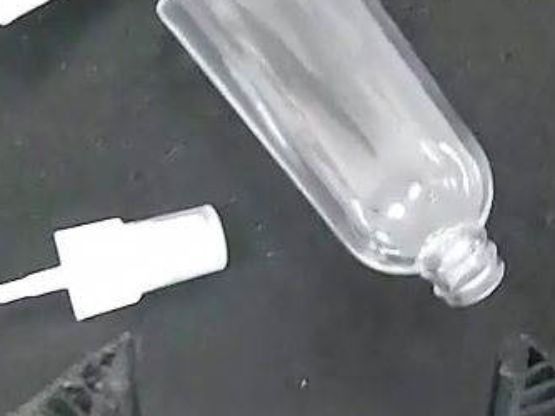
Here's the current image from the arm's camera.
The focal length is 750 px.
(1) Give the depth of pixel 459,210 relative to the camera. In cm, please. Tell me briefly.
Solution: Roughly 20.9 centimeters from the viewpoint.
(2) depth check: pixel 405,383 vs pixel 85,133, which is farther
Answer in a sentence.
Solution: Pixel 405,383 sits farther back.
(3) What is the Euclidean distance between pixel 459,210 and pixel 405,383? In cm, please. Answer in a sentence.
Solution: It's about 5.8 centimeters.
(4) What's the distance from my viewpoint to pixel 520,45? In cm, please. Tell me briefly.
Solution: Estimated at 22.4 centimeters.
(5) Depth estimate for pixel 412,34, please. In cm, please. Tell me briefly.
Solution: 21.5 centimeters, roughly.
